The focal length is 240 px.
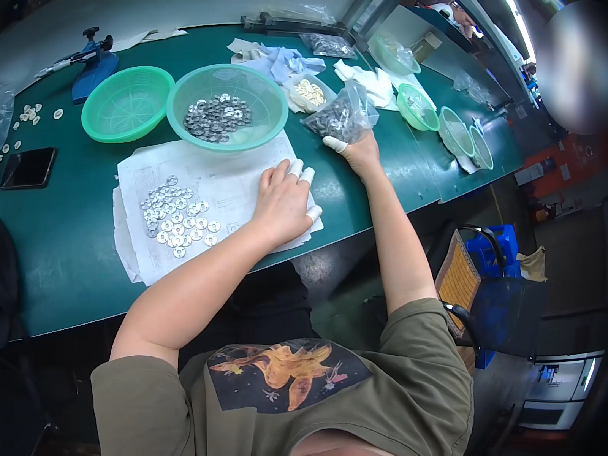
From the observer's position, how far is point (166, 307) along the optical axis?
0.216 m

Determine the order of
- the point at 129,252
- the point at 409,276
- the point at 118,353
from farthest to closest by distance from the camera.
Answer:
the point at 409,276, the point at 129,252, the point at 118,353

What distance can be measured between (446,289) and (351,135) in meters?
0.900

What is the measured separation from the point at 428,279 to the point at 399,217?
0.381 feet

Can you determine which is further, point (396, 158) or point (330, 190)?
point (396, 158)

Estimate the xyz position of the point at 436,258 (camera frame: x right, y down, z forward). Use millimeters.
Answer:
(617, 136, 953)

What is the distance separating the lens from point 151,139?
30.0 cm

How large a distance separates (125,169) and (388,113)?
603mm

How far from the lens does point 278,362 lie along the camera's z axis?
294mm

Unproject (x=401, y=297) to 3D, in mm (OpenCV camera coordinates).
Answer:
(156, 106, 336)

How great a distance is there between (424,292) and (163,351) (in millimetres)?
378

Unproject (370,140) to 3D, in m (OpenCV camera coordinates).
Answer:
(0.126, -0.160, 0.400)

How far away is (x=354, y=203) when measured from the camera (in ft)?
1.379

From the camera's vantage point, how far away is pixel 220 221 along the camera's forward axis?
0.322m

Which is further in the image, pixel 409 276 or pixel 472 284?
pixel 472 284

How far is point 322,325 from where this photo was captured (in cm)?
113.0

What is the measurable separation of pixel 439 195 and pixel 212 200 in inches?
21.61

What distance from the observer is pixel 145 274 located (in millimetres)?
262

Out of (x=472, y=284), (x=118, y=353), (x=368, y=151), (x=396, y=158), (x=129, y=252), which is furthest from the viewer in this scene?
(x=472, y=284)

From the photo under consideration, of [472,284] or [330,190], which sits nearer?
[330,190]

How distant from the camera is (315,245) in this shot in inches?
14.77

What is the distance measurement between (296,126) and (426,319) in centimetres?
39.6

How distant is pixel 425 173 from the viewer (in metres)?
0.541
